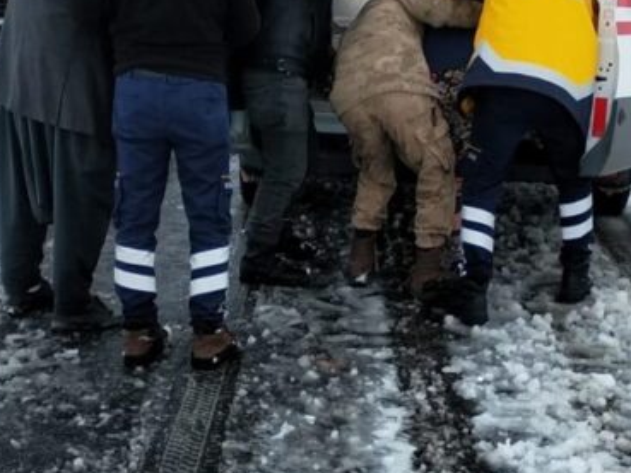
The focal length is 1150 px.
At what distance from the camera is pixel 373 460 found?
377 centimetres

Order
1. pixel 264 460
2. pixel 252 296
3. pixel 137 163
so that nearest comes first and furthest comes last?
1. pixel 264 460
2. pixel 137 163
3. pixel 252 296

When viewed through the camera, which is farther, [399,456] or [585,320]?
[585,320]

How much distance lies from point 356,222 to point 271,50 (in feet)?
3.06

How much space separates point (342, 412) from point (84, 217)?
1.41 metres

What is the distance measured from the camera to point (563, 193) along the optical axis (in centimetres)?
524

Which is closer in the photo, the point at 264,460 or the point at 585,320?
the point at 264,460

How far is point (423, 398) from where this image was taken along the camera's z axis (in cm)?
422

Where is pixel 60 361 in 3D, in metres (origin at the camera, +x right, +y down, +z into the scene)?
(-1.01, 0.49, 4.58)

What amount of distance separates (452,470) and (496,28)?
1.97 metres

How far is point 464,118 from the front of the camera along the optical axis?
527 cm

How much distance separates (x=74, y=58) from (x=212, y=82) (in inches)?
22.3

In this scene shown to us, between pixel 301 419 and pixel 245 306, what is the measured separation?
120 cm

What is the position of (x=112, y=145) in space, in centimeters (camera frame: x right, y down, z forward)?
(-83, -37, 471)

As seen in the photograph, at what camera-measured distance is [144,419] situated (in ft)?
13.4

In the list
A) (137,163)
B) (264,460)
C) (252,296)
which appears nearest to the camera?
(264,460)

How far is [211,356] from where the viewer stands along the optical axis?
4.49 metres

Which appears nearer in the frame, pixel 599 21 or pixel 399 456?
pixel 399 456

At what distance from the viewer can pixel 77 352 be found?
4666 millimetres

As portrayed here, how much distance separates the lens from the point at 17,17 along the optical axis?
4564 mm

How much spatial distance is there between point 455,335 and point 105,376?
1.46 m

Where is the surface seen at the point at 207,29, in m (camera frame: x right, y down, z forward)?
(-0.41, -0.78, 4.33)

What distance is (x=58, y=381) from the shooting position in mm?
4387
